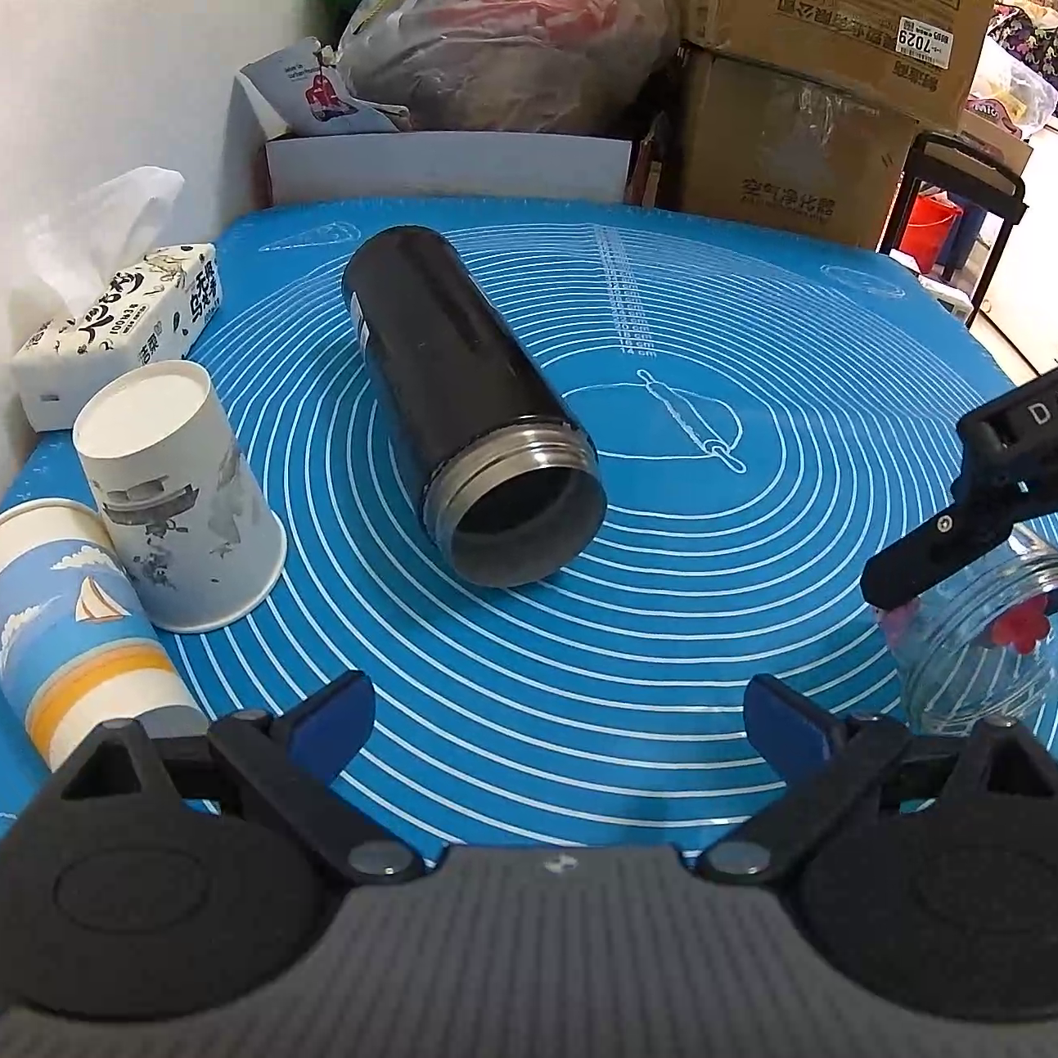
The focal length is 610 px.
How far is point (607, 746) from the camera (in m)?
0.188
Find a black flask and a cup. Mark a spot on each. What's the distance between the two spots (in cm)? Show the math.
Black flask: at (471, 410), depth ≈ 19.7 cm
Cup: at (1003, 647), depth ≈ 15.4 cm
Offset in the image plane ≈ 18.6 cm
Depth offset = 19.7 - 15.4 = 4.3 cm
Distance = √(offset in the image plane² + depth offset²) = √(18.6² + 4.3²) = 19.1 cm
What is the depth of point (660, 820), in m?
0.172
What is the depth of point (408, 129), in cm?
48.5
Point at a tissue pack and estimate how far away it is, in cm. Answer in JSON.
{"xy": [119, 328], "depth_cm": 23.9}
